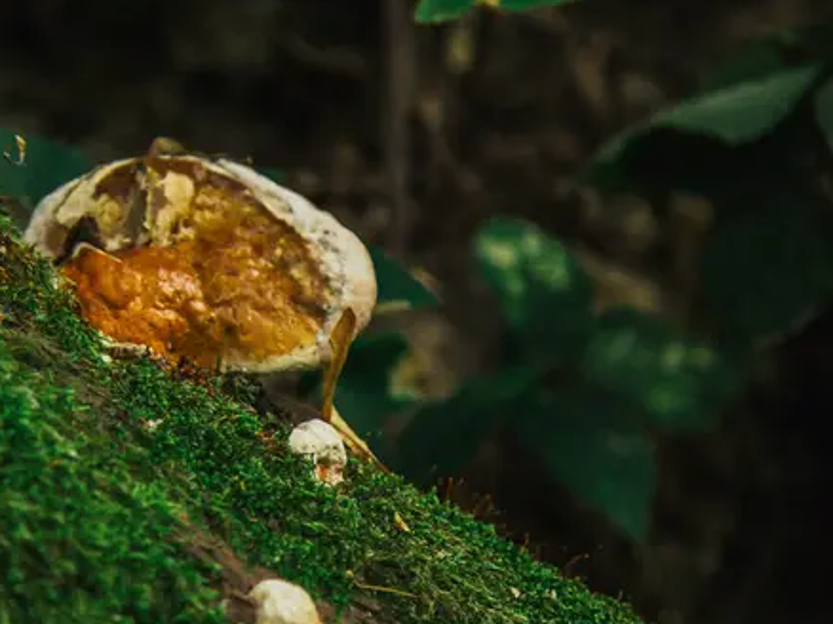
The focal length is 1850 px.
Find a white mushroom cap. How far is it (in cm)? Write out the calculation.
Pixel: (170, 212)
Edge pixels: (52, 193), (375, 292)
Apparent size = √((375 - 52)² + (292 - 193)²) = 338 px
Physical size ≈ 6.4 cm
Depth = focal length · physical size / apparent size = 1850 · 6.4 / 338 = 35.0 cm
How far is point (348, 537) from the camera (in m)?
0.305
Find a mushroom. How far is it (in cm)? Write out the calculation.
Pixel: (320, 449)
Edge pixels: (303, 423), (341, 480)
Apparent size = √((341 - 303)² + (480 - 423)²) = 69 px
Physical size ≈ 1.2 cm
Depth = focal length · physical size / apparent size = 1850 · 1.2 / 69 = 32.2 cm
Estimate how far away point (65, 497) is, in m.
0.278
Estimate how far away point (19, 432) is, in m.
0.281
